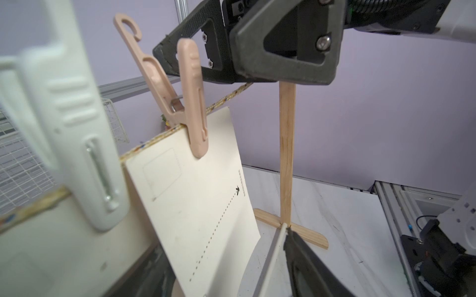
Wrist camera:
To get the tool pointing straight at the pink clothespin at pixel (191,115), which way do I go and by how much? Answer in inches.

left: 0.9, then up: 2.4

What lateral correction lines the TCP up with the wooden post at pixel (285,106)? Answer in inches.

right: 3.8

How far would the fingers have to move in a straight line to touch the white clothespin at pixel (52,102)? Answer in inches. Number only.

3.7

wrist camera vertical offset from the gripper's centerline to the wooden post at pixel (285,106)
Answer in inches.

up: 0.3

What distance along the pointing axis separates the jaws from the pink clothespin at pixel (191,115)? Answer in inches. Number only.

1.0

